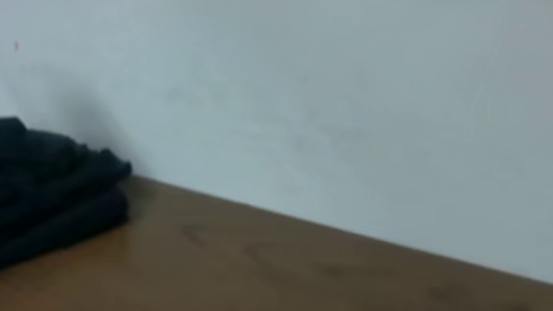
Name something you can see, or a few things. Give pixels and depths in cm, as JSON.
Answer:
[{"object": "white wall", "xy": [432, 114], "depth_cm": 56.2}]

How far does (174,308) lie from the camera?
0.486m

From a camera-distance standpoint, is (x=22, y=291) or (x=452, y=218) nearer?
(x=22, y=291)

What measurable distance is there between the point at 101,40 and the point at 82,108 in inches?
4.58

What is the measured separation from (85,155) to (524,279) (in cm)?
60.6

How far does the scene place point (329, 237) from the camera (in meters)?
0.641

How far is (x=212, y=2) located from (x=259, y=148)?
0.198 meters

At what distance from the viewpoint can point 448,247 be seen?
60.0cm

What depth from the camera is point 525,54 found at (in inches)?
19.79

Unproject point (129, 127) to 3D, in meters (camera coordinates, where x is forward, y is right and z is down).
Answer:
(0.751, -0.216, -0.040)

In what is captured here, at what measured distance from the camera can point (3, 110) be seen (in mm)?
840

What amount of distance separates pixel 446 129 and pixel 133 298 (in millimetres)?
399

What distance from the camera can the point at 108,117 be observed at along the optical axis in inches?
29.93

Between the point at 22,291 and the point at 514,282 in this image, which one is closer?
the point at 22,291

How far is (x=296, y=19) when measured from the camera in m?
0.600

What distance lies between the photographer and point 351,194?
63.4 cm

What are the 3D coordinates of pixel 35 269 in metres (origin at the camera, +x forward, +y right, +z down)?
(0.535, -0.254, 0.123)

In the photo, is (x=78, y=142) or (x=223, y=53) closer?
(x=223, y=53)
